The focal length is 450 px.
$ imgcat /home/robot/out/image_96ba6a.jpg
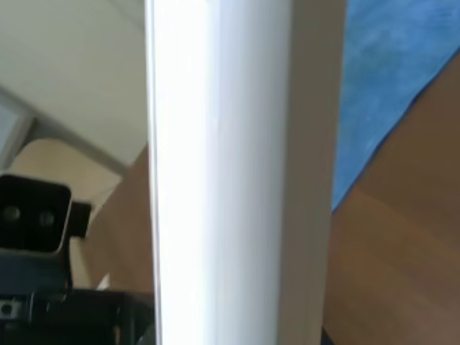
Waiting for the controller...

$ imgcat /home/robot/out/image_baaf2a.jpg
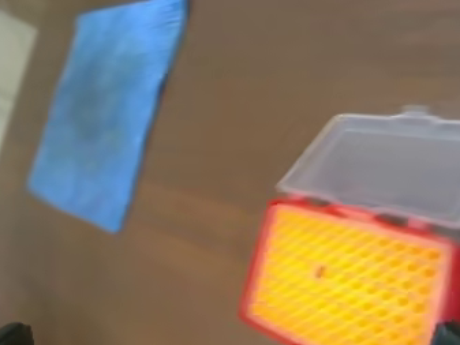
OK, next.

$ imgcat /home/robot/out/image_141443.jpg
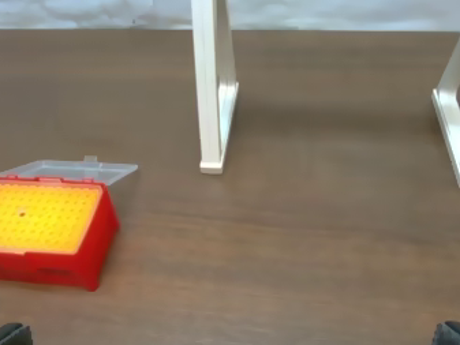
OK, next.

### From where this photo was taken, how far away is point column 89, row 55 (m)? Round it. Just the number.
0.7

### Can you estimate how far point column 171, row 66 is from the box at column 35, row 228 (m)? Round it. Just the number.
0.4

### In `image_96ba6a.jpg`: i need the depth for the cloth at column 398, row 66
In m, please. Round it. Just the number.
0.5

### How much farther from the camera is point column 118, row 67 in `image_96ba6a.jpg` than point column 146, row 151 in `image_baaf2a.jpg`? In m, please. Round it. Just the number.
1.1

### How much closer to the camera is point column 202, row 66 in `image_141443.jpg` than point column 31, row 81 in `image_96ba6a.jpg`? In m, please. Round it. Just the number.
1.1

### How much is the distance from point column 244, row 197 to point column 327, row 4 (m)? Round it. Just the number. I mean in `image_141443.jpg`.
0.4

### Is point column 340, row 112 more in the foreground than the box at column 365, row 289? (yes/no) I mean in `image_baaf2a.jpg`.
No.

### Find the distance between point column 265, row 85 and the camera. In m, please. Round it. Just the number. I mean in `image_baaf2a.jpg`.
0.4

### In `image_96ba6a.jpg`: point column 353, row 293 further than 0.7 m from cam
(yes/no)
No.

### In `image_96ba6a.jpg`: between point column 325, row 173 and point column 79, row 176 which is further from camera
point column 79, row 176

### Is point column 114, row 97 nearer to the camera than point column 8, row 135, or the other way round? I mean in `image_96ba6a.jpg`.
point column 8, row 135

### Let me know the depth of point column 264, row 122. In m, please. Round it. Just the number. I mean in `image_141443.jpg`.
0.6

